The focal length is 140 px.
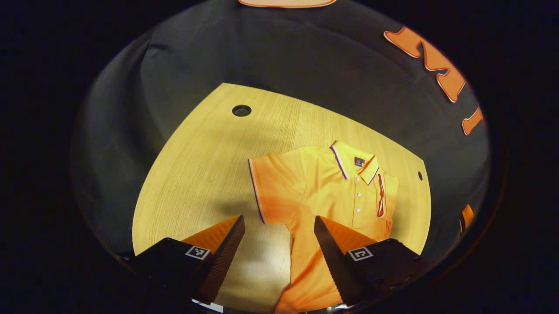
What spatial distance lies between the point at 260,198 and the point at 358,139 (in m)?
0.36

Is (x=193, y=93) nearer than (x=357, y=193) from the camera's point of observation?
No

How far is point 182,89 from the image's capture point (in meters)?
0.38

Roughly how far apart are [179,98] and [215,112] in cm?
27.3

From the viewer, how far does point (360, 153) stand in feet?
1.22

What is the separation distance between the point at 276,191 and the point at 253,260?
6.77 inches

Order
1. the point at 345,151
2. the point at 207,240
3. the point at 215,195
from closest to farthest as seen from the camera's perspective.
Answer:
the point at 207,240
the point at 215,195
the point at 345,151

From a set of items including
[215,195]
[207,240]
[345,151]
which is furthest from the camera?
[345,151]

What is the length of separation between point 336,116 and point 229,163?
1.234 feet

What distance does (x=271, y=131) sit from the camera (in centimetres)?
34.6

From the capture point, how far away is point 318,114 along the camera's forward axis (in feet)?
1.36

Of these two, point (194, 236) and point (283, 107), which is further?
point (283, 107)

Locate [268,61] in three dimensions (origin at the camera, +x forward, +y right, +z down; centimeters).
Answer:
(29.9, -3.0, -31.8)

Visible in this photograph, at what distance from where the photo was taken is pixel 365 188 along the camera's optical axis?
0.32m

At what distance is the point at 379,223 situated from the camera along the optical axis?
27.2cm

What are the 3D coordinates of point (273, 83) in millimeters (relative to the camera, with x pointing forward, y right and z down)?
(375, -18, -275)

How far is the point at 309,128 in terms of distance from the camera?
1.237 feet

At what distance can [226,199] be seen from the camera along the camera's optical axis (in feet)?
0.81

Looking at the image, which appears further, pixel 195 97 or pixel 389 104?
pixel 195 97

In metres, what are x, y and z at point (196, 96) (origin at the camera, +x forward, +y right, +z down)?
(0.427, -0.326, -0.286)

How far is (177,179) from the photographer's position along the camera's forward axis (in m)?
0.24

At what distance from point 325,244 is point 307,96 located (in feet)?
1.45

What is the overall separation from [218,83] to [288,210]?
502 mm
